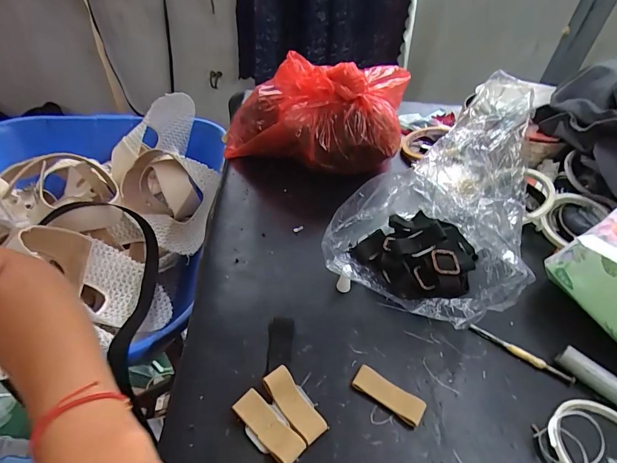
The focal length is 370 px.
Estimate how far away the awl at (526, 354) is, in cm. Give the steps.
Endpoints: (469, 326), (575, 382)
True span ≈ 11.3 cm
Span in pixels = √((575 − 469)² + (382 − 326)²) = 120 px
Distance from the camera = focal length × true span ÷ span in pixels = 370 × 11.3 ÷ 120 = 34.8 cm
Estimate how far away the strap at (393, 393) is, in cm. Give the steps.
Endpoints: (356, 374), (422, 416)
True span ≈ 6.7 cm
Span in pixels = √((422 − 356)² + (416 − 374)²) = 78 px
Distance from the camera = focal length × true span ÷ span in pixels = 370 × 6.7 ÷ 78 = 31.8 cm
